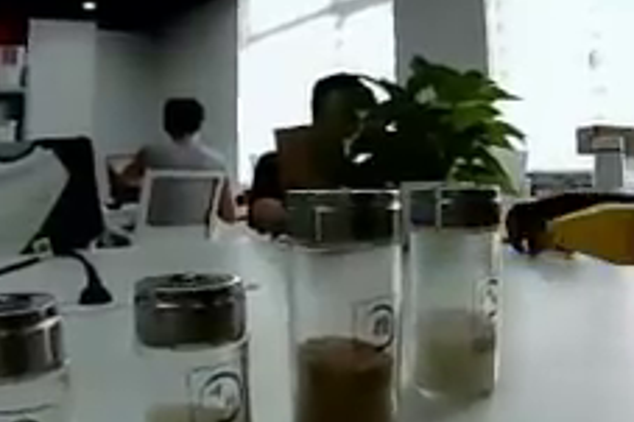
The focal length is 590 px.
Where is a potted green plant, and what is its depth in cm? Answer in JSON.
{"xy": [437, 127], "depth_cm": 97.9}
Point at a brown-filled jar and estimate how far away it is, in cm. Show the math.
Pixel: (344, 230)
Edges: (291, 319), (397, 319)
Apparent size = 397 − 291 = 106 px
Real size ≈ 4.9 cm
Depth = focal length × real size ÷ apparent size = 590 × 4.9 ÷ 106 = 27.3 cm
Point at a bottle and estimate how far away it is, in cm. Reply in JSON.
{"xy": [1, 342], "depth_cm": 16.5}
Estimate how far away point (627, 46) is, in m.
2.200
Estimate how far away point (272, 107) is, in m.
4.221
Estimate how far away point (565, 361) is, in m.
0.381
